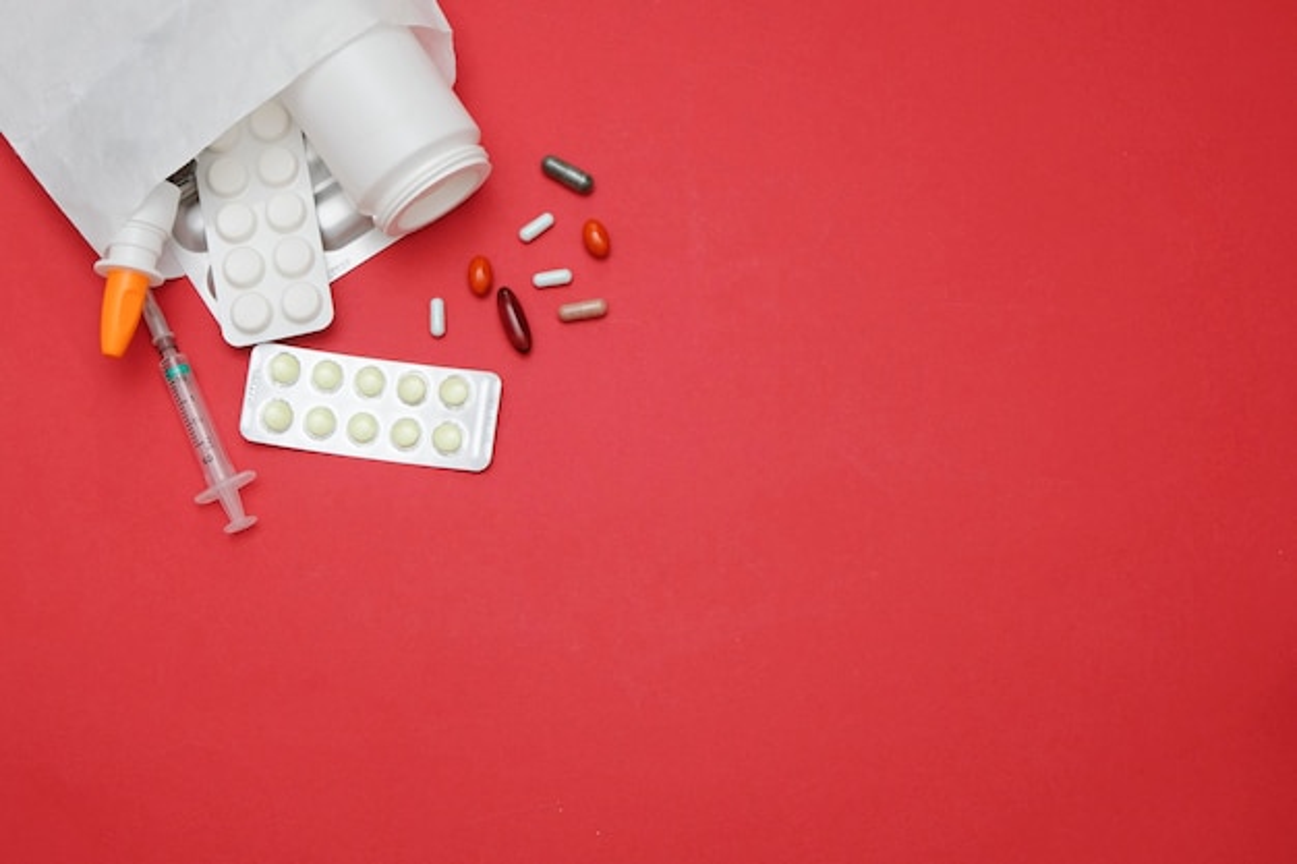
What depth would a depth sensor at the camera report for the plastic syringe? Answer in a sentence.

The distance between the lens and the plastic syringe is 734 millimeters.

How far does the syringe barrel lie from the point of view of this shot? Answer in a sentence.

The z-distance from the camera to the syringe barrel is 734 millimeters.

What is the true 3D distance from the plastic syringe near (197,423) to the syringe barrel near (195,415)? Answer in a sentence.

Taking depth into account, the plastic syringe near (197,423) and the syringe barrel near (195,415) are 3 millimeters apart.

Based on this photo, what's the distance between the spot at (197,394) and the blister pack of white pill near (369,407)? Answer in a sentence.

The real-world distance between the spot at (197,394) and the blister pack of white pill near (369,407) is approximately 66 millimeters.

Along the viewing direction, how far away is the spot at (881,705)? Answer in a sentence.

Relative to the camera, the spot at (881,705) sits at a depth of 755 millimeters.

